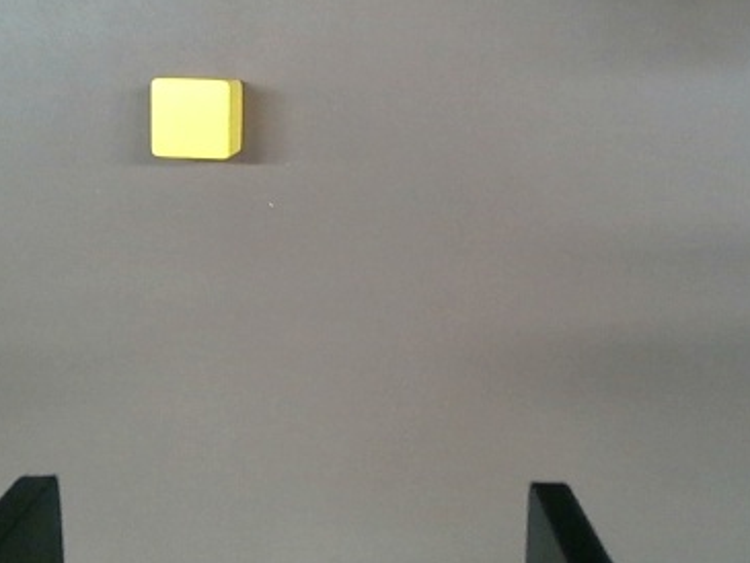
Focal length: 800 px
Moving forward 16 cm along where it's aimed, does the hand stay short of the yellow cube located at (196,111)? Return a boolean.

true

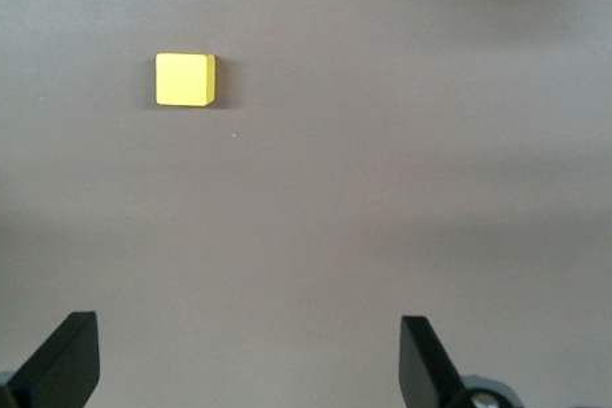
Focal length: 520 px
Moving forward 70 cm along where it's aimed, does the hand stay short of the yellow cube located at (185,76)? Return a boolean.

false

